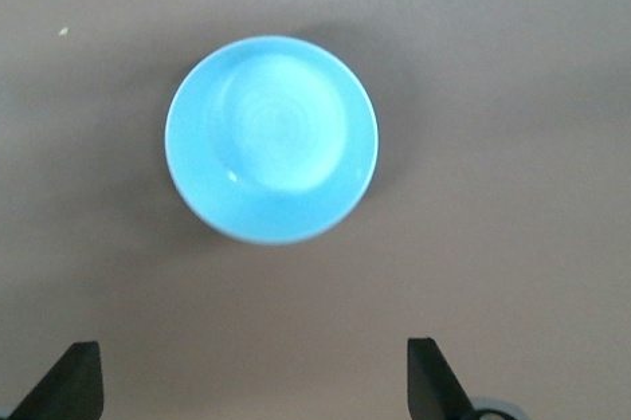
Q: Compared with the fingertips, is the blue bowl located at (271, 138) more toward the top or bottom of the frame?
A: top
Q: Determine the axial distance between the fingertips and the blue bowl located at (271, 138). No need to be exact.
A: 183 mm
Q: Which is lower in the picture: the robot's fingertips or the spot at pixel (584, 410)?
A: the spot at pixel (584, 410)
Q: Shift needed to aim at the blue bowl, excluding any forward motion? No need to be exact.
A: right 1 mm, up 53 mm
